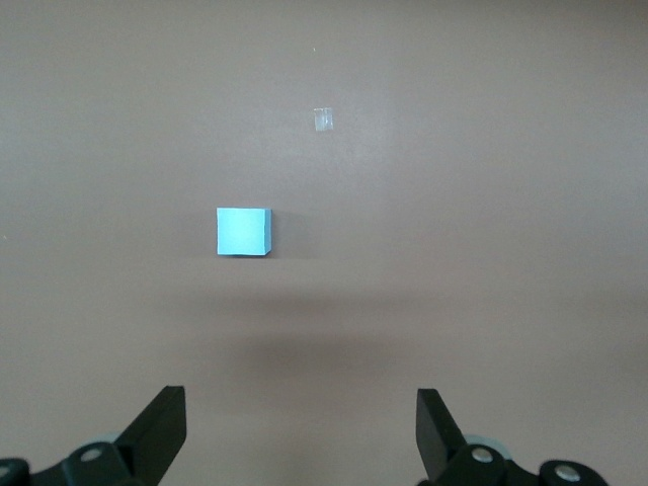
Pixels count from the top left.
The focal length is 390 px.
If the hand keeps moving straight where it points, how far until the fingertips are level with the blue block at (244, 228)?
About 14.2 inches.
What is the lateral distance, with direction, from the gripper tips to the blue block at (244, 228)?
Left by 3.9 inches.
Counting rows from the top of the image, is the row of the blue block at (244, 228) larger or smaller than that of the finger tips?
Smaller.
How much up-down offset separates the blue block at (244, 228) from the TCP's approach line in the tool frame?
Up by 2.2 inches.
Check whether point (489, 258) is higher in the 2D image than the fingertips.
Yes.
